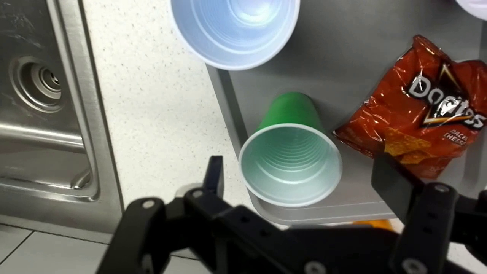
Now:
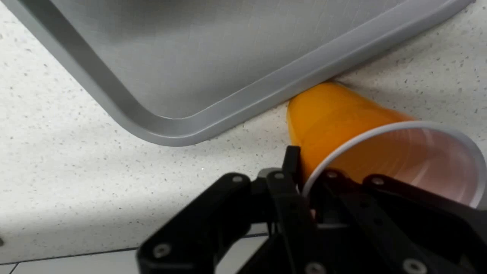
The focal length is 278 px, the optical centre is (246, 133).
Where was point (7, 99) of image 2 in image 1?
[193, 171]
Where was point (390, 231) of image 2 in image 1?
on the gripper
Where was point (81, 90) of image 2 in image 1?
[237, 180]
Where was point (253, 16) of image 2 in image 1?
[346, 181]
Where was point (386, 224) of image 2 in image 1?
on the gripper
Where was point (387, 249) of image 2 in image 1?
on the gripper
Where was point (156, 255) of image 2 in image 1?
on the gripper
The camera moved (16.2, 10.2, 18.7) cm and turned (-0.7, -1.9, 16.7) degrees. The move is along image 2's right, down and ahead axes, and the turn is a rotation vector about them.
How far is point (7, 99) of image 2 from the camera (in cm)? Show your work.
Match in image 1: (193, 171)
Lens distortion: small
Without the rotation = (193, 171) rotated by (0.7, 1.9, -16.7) degrees = (215, 180)
Parallax in x = 215 − 7 = 208 px
Pixels from centre = 215 − 246 = -31 px
Depth = (focal length × move right − pixels from centre × move ahead) ÷ parallax = (278 × 16.2 − (-31) × 18.7) ÷ 208 = (4503.6 − (-579.7)) ÷ 208 = 5083.3 ÷ 208 = 24.4 cm
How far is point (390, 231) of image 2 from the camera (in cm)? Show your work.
Match in image 1: it moves with the camera, so can't triangulate
Depth by eye ≈ 8.3 cm
